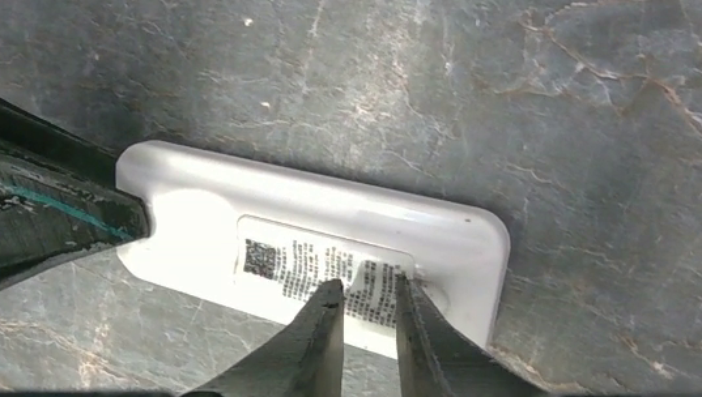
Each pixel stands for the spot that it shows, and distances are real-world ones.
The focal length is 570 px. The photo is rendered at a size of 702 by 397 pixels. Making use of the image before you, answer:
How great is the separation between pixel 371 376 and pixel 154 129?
11.5cm

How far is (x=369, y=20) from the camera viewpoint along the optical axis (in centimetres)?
16.7

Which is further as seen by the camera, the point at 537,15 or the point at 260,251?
the point at 260,251

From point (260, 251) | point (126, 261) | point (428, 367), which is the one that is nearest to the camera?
point (428, 367)

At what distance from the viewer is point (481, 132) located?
16.0 cm

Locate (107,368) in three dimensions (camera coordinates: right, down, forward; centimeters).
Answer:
(-10.2, 7.2, 23.8)

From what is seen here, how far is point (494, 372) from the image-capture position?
0.273 feet

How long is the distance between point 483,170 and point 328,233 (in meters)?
0.048

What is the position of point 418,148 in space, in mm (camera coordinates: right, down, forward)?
(20, -15, 168)

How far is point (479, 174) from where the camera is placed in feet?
0.535

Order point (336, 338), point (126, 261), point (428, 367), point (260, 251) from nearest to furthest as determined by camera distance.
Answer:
1. point (428, 367)
2. point (336, 338)
3. point (260, 251)
4. point (126, 261)

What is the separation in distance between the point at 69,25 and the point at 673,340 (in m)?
0.223

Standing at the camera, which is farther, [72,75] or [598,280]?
[72,75]

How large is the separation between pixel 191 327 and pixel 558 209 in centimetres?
14.1

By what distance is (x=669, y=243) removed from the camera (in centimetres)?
14.7

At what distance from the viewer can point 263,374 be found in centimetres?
8.4

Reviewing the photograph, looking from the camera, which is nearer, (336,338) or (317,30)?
(336,338)

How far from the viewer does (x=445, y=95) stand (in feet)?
0.532

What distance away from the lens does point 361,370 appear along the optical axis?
0.191m

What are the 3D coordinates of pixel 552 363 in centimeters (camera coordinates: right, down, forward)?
(6.1, 5.0, 16.5)

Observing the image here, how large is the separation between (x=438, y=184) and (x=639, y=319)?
0.224ft

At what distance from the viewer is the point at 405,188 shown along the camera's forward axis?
17.2 cm
